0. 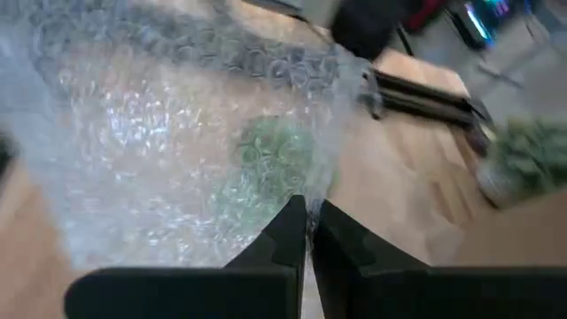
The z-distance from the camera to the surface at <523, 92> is 1720 millimetres.
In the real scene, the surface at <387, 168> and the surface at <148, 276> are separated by 427 millimetres, point to point.
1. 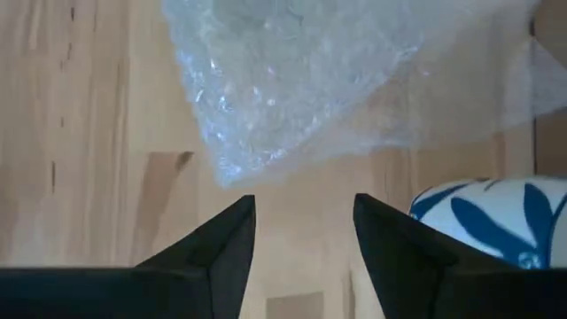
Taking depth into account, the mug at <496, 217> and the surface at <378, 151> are 82 millimetres apart.
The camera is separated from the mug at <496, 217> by 161 millimetres.
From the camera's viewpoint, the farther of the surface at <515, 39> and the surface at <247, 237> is the surface at <515, 39>.
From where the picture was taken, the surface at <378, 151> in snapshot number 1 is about 213 millimetres away.
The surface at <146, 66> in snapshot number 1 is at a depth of 173 millimetres.
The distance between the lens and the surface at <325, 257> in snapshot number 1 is 195 millimetres.
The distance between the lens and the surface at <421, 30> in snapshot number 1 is 234 millimetres.
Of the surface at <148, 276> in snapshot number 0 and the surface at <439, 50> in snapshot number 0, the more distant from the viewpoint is the surface at <439, 50> in snapshot number 0.
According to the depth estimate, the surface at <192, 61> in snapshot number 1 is 181 millimetres from the camera.
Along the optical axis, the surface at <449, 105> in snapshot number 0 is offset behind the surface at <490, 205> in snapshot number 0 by 85 millimetres.
